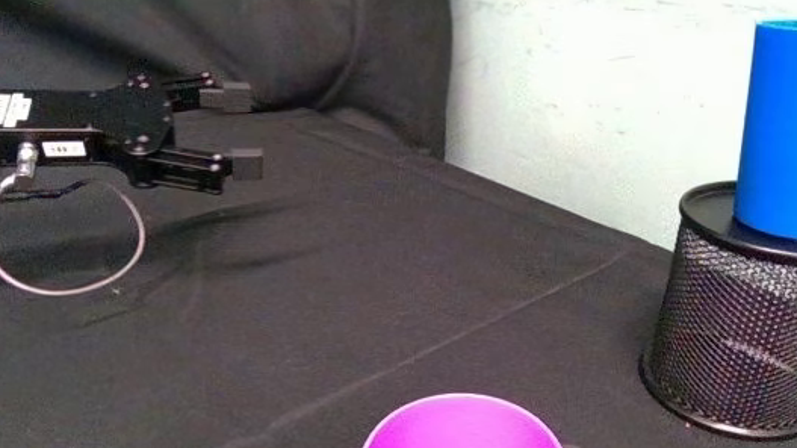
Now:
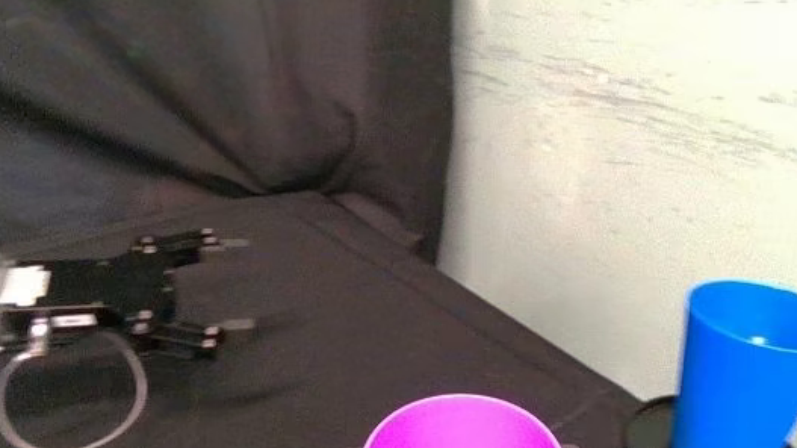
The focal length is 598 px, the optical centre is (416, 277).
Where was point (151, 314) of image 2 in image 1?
[149, 139]
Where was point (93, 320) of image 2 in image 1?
[83, 149]
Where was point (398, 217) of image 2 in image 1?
[398, 132]
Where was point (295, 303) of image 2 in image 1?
[298, 190]
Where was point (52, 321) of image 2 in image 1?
[39, 147]
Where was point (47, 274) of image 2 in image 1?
[30, 101]
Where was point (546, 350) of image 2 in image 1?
[567, 218]
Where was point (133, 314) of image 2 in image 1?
[129, 138]
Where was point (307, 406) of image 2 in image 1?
[319, 267]
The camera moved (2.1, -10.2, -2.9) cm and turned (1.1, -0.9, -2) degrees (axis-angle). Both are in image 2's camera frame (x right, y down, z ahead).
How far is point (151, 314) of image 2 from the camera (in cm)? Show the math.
Same point in image 1: (149, 139)
Lens distortion: small
Corrected for the turn = (149, 139) rotated by (-1.1, 0.9, 2) degrees = (166, 143)
Shift in y = 143 - 314 = -171 px
Pixels from centre = 143 - 277 = -134 px
Depth = (focal length * move down - pixels from centre * move ahead) / shift = (598 * (-10.2) - (-134) * (-2.9)) / (-171) = (-6099.6 - 388.6) / (-171) = -6488.2 / (-171) = 37.9 cm
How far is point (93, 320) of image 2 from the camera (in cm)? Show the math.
Same point in image 1: (83, 149)
Lens distortion: small
Corrected for the turn = (83, 149) rotated by (-1.1, 0.9, 2) degrees = (101, 151)
Shift in y = 151 - 320 = -169 px
Pixels from centre = 151 - 277 = -126 px
Depth = (focal length * move down - pixels from centre * move ahead) / shift = (598 * (-10.2) - (-126) * (-2.9)) / (-169) = (-6099.6 - 365.4) / (-169) = -6465 / (-169) = 38.3 cm
